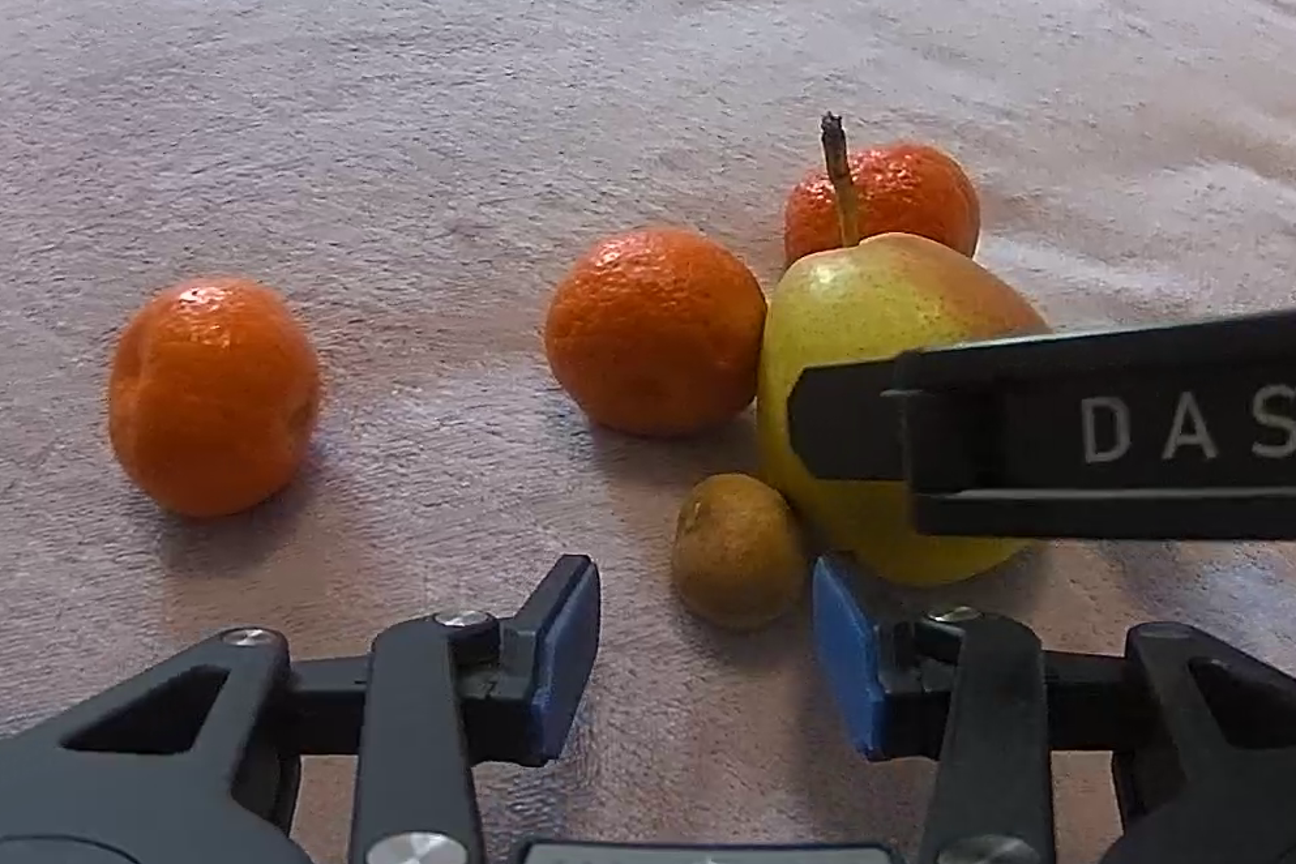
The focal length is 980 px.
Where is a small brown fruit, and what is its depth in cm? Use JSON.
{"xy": [739, 548], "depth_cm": 17.0}
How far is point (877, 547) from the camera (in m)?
0.17
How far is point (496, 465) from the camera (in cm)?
19.7
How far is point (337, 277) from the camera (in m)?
0.22
